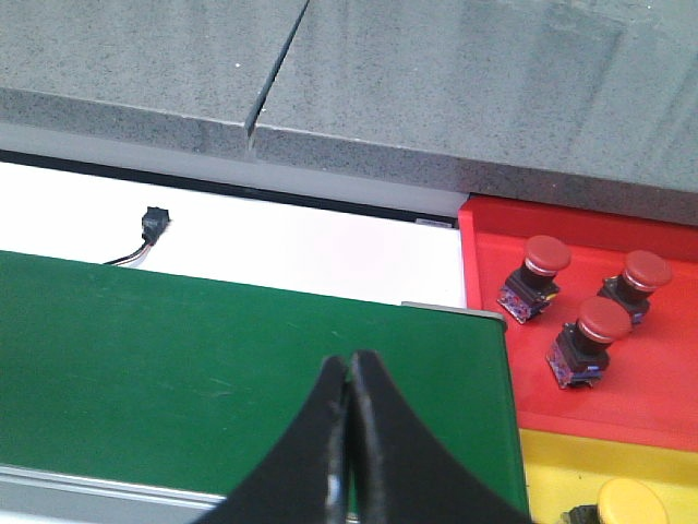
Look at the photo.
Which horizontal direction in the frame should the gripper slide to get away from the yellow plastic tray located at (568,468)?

left

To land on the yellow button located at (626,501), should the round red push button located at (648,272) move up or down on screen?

down

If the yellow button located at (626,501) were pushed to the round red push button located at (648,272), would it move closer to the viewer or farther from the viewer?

farther

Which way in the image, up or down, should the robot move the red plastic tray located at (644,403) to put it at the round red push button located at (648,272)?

up

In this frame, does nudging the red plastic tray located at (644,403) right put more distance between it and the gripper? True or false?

true

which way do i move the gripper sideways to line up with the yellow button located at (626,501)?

right

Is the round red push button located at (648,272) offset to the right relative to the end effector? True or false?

true

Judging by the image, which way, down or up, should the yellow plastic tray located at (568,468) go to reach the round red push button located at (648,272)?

up

